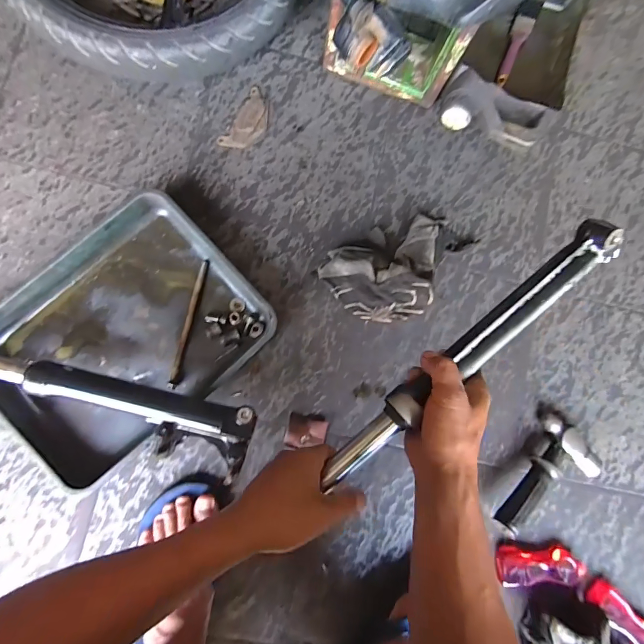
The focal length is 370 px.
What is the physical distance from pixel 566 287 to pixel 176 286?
49.9 cm

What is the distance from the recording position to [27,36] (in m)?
0.571

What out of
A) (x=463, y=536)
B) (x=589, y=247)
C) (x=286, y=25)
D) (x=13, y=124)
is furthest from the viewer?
(x=286, y=25)

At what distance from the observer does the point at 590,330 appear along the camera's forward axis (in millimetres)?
608

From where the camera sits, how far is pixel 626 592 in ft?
1.867

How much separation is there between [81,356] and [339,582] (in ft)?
1.616

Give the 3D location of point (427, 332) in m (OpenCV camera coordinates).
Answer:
(0.168, 0.017, 0.589)

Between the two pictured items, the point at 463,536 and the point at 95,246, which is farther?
the point at 95,246

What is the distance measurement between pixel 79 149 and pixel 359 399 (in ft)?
1.884

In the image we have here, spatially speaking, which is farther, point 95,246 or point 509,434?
point 509,434

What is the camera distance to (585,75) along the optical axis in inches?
26.29

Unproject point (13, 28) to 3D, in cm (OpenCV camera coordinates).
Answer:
(-47.7, -45.5, 57.0)

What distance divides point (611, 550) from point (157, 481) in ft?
2.277

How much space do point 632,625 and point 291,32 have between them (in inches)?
41.77

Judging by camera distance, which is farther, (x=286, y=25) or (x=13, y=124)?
(x=286, y=25)

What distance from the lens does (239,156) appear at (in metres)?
0.587

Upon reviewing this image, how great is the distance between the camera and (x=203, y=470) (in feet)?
1.742

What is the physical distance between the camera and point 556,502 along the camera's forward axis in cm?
57.2

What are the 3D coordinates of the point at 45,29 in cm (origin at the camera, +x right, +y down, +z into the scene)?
(-38.0, -40.2, 50.5)

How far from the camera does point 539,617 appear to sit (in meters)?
0.513

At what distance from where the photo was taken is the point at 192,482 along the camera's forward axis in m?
0.515

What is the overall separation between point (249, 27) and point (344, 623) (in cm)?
87.4

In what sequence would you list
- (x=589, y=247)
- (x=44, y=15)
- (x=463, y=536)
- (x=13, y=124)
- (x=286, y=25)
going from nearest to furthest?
1. (x=463, y=536)
2. (x=589, y=247)
3. (x=44, y=15)
4. (x=13, y=124)
5. (x=286, y=25)
